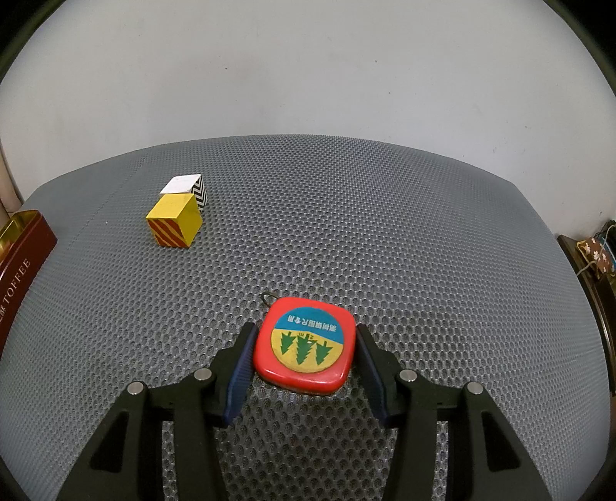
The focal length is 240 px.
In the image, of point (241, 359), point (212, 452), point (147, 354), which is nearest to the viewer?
point (212, 452)

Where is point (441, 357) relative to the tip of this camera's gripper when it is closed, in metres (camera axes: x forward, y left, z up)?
(0.000, -0.087, -0.028)

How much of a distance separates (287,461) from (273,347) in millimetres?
66

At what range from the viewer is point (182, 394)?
0.06m

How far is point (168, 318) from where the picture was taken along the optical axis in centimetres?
13.9

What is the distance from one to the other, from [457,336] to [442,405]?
0.312 ft

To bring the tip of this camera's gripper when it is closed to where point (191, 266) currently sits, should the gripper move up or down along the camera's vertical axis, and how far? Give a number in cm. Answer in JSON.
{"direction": "up", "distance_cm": 3.2}

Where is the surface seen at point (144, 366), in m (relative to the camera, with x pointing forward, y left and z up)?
(0.116, 0.107, -0.069)

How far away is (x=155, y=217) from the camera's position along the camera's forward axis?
15.8 cm

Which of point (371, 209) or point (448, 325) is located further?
point (371, 209)

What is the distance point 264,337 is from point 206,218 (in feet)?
0.46

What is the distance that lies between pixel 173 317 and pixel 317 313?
3.96 inches

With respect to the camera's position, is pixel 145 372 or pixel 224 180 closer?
pixel 145 372

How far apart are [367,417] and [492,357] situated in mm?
102

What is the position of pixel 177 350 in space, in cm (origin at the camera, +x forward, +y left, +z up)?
(12.7, 8.4, -5.8)

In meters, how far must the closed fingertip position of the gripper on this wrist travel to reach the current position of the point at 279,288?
0.04

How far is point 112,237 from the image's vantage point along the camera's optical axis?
0.19m

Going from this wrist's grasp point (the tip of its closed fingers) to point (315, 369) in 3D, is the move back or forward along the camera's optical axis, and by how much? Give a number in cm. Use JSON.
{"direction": "back", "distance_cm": 3.4}

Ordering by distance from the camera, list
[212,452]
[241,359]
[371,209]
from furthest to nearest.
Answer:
[371,209]
[241,359]
[212,452]

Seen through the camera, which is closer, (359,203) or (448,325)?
(448,325)

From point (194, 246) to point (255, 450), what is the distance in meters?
0.16

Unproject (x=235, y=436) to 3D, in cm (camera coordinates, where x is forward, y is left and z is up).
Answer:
(9.7, 3.9, -9.4)

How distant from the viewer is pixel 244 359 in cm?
8.9

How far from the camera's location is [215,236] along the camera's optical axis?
0.19 m

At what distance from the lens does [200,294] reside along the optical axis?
154 millimetres

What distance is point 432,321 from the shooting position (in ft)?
0.47

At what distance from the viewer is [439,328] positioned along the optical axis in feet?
0.46
